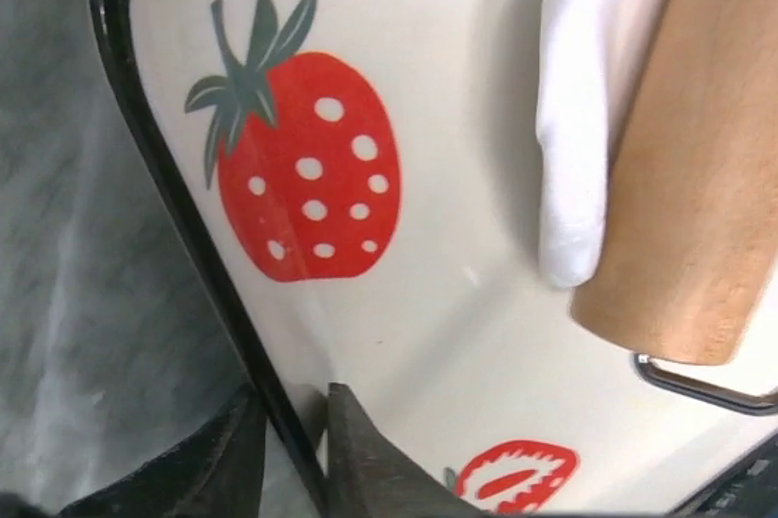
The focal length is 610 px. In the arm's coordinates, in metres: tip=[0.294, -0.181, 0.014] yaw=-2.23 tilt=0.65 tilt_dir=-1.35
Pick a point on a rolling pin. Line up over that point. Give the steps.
Rolling pin: pixel (760, 45)
Spot straight below the gripper: (289, 388)
Offset right in the image ≈ 0.082 m
Offset up in the image ≈ 0.079 m
Image right, in the arm's axes = (cos(yaw), sin(yaw)) = (cos(-2.23), sin(-2.23)) = (-0.612, -0.790)
Image up, in the arm's axes = (-sin(yaw), cos(yaw)) = (0.790, -0.612)
Move = offset right × image right + offset up × image up = 0.082 × (-0.612, -0.790) + 0.079 × (0.790, -0.612) = (0.012, -0.113) m
New position = tip + move = (0.294, -0.181) + (0.012, -0.113) = (0.306, -0.294) m
Length of the move = √(0.012² + (-0.113)²) = 0.114 m
Lined up before moving (within 0.02 m)? 0.114 ≥ 0.02, so no
